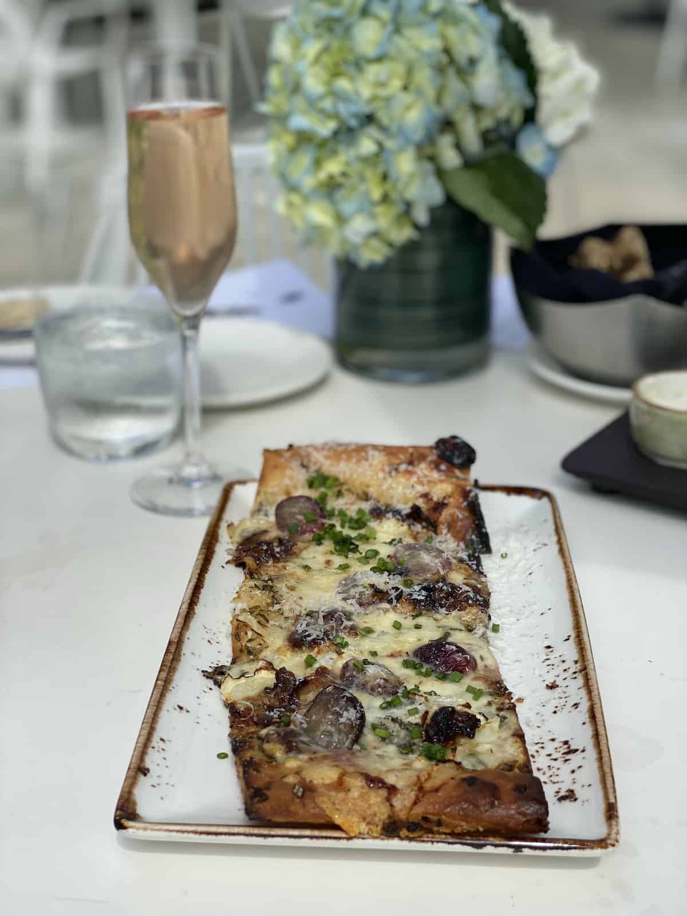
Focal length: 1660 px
Of the spot at pixel (251, 784) and the glass flower vase seen at (419, 304), the one sitting further away is the glass flower vase seen at (419, 304).
The water glass seen at (111, 379) lies at roughly 0.890 m from the camera.
Measured from the camera, the champagne flute seen at (181, 233) is 0.812 m away.
From the rectangular white platter seen at (521, 651) to the champagne flute seen at (181, 233) it is 0.268 m.
Depth comparison of the small white plate seen at (257, 361) and the rectangular white platter seen at (521, 651): the farther is the small white plate.
